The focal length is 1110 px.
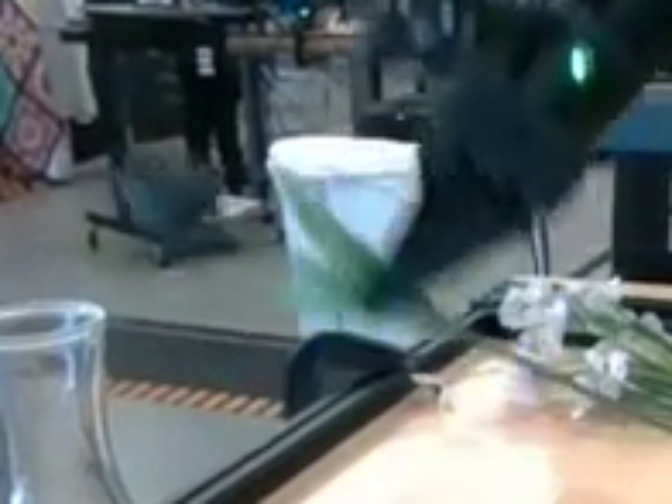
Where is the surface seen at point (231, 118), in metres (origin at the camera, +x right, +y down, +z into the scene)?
(-0.402, -0.556, 5.066)

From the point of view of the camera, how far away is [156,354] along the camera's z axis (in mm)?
3505

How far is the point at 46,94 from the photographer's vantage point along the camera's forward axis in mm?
5838

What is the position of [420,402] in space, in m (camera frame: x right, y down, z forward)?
(0.053, 0.093, 0.696)

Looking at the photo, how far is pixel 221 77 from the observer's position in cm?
502.5

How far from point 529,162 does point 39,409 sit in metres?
0.19

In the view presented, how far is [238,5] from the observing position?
473.8cm

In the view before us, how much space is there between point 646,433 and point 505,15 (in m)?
0.29

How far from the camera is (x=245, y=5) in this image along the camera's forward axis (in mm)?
4770

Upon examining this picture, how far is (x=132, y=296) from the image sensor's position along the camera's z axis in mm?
4100

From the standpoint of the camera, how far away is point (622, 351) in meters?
0.67

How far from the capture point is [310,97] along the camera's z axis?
17.027ft

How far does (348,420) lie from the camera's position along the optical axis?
656 millimetres

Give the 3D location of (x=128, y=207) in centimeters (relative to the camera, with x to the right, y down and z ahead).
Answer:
(-78.0, -16.4, 483.5)
